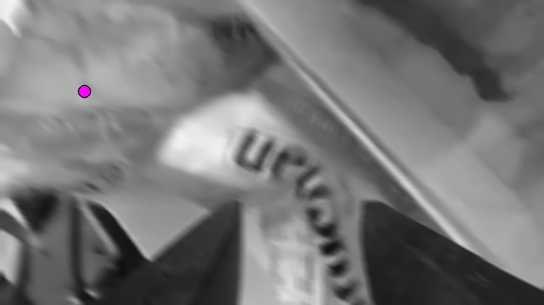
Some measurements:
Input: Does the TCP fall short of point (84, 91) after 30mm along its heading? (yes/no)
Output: yes
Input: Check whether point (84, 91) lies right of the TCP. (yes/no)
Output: no
